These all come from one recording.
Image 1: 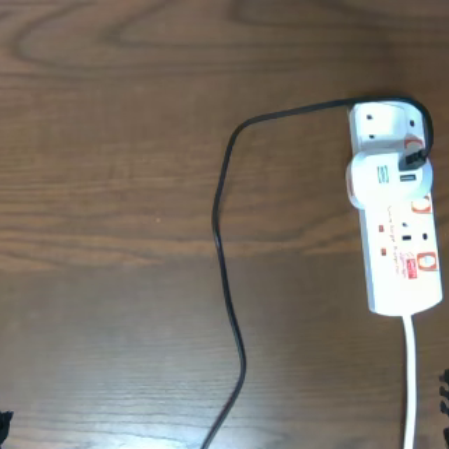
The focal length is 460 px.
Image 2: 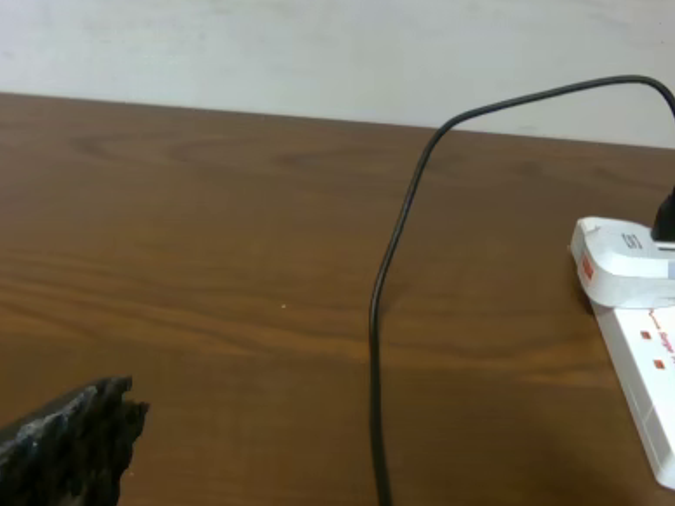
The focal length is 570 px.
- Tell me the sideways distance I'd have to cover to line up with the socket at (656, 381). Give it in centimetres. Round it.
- 13 cm right
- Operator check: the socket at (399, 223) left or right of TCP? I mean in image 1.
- Right
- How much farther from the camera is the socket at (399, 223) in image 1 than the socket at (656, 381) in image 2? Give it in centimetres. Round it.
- 13 cm
